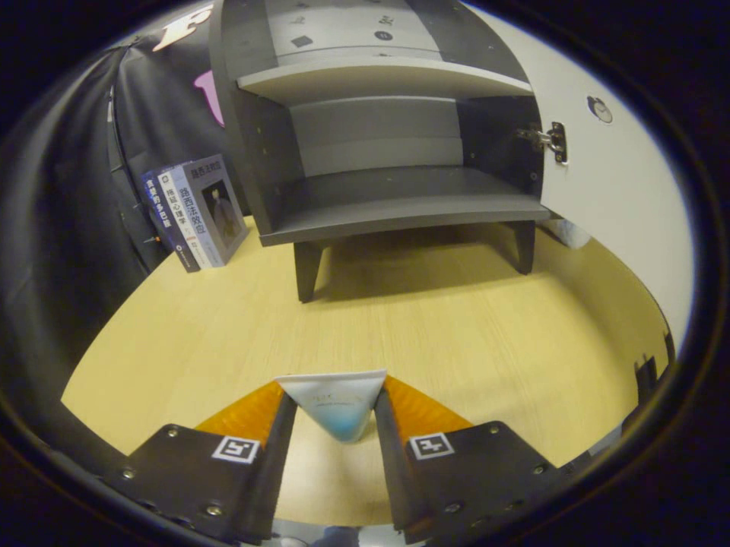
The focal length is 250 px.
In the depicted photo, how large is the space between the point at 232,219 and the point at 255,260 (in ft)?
0.435

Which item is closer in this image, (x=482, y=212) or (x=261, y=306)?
(x=482, y=212)

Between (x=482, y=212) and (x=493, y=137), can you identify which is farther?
(x=493, y=137)

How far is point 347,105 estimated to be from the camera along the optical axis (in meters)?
0.357

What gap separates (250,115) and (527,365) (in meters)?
0.417

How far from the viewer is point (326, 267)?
15.71 inches

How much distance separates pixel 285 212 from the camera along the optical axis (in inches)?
11.27

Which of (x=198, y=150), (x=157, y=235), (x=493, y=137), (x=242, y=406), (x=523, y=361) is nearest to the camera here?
(x=242, y=406)

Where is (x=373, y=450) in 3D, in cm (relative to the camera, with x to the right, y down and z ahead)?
(1.3, 17.2, 16.0)

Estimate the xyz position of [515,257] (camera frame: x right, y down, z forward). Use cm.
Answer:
(26.3, -3.3, 37.9)

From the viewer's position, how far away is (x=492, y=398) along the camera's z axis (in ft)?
0.620

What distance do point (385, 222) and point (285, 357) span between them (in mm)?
201

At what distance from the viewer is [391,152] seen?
0.431m

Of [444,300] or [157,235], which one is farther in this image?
[157,235]

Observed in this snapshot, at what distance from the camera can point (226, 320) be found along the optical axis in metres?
0.314

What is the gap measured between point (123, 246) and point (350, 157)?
720 mm

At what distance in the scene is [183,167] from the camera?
29.5 centimetres

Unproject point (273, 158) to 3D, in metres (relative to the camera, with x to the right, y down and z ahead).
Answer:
(-0.105, -0.161, 0.255)

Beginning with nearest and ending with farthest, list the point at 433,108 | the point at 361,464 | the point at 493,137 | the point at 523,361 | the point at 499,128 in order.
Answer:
the point at 361,464
the point at 523,361
the point at 499,128
the point at 493,137
the point at 433,108

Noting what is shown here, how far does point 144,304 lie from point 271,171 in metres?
0.422

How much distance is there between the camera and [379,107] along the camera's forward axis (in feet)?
1.205

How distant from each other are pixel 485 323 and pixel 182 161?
792 mm

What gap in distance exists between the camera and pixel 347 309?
1.035 ft
